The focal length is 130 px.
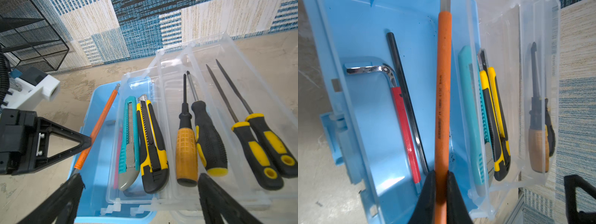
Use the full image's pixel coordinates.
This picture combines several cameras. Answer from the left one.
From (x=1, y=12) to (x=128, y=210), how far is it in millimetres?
762

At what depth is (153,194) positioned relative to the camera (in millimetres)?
159

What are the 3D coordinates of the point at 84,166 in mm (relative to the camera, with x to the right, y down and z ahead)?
(-131, 103, 248)

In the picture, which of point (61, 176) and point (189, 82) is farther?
point (61, 176)

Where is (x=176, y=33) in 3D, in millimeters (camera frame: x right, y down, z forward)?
(94, -256, 447)

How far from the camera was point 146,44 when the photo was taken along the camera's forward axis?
1.588 feet

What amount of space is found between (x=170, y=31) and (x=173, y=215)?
0.481m

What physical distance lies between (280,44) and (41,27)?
2.617 ft

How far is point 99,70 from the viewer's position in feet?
1.685

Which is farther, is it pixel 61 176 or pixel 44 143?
pixel 61 176

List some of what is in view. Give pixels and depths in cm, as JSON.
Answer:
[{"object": "yellow-and-black utility knife", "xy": [151, 147], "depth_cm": 18.3}, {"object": "knobbly black-handled screwdriver", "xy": [211, 139], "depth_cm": 13.2}, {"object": "orange-handled screwdriver", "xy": [186, 153], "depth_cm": 13.3}, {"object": "ribbed teal utility knife", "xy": [130, 135], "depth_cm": 21.1}]

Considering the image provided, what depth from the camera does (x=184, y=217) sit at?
0.207 m

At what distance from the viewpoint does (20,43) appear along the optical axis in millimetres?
521

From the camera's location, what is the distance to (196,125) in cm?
15.5

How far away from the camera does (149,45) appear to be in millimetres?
486

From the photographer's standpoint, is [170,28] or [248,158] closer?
[248,158]

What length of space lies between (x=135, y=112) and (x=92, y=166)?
15.3 cm

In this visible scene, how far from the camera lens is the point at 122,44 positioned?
493 mm
